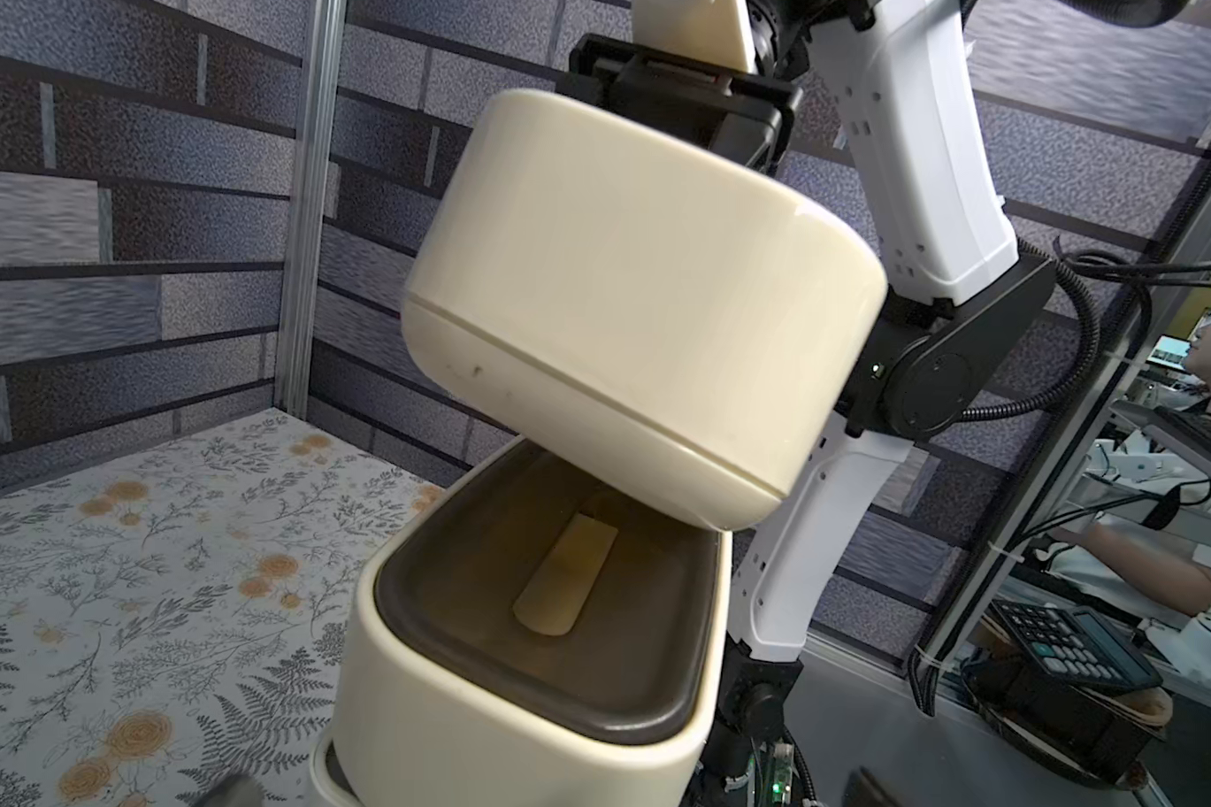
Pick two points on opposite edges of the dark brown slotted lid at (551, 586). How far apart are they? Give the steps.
Physical span ≈ 10.6 cm
Edge pixels: (421, 524), (703, 660)
Span in the image = √((703 − 421)² + (660 − 524)²) = 313 px
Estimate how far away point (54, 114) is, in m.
0.59
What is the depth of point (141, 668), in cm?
48.9
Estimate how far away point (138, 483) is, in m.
0.69
